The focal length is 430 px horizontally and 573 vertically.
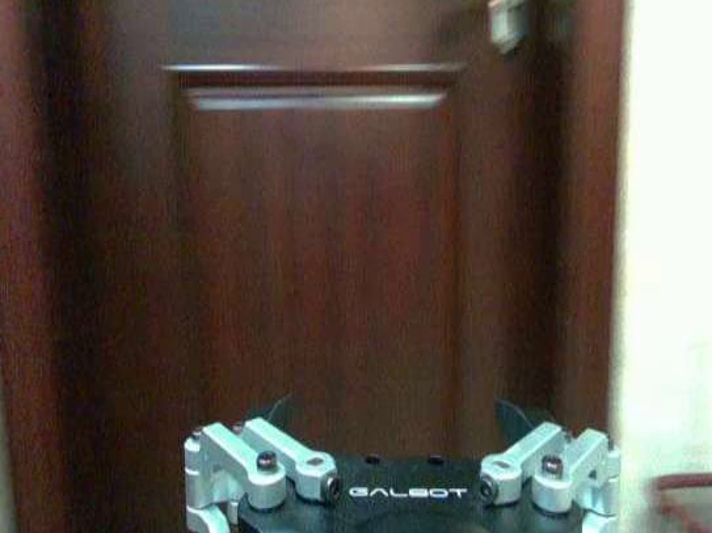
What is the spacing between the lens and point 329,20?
24.10 inches

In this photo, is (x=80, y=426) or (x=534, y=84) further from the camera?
(x=534, y=84)

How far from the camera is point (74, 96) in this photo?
526 mm

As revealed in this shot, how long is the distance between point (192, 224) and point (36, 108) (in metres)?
0.210

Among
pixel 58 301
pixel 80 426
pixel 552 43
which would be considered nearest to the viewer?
pixel 58 301

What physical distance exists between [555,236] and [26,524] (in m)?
0.745

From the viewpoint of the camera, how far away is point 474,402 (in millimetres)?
663

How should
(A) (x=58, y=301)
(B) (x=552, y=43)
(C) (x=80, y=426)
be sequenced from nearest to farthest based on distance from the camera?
(A) (x=58, y=301), (C) (x=80, y=426), (B) (x=552, y=43)

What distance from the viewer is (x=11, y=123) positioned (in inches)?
18.57

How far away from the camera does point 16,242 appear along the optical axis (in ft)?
1.579

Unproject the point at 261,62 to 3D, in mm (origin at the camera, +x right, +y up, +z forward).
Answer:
(-136, 221, 618)

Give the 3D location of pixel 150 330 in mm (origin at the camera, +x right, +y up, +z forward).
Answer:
(-303, -71, 635)

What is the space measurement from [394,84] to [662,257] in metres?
0.400

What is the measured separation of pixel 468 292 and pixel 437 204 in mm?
112

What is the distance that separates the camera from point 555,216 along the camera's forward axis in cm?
61.8

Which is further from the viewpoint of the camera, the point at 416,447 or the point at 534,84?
the point at 416,447

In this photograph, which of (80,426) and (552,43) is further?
(552,43)

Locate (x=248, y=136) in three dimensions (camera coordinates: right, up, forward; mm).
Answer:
(-156, 141, 625)

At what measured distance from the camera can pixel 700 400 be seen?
549 millimetres

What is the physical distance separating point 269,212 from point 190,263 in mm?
130

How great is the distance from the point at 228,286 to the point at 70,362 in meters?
0.206

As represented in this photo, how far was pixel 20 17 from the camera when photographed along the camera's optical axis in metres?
0.465

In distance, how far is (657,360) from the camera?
54.6 cm
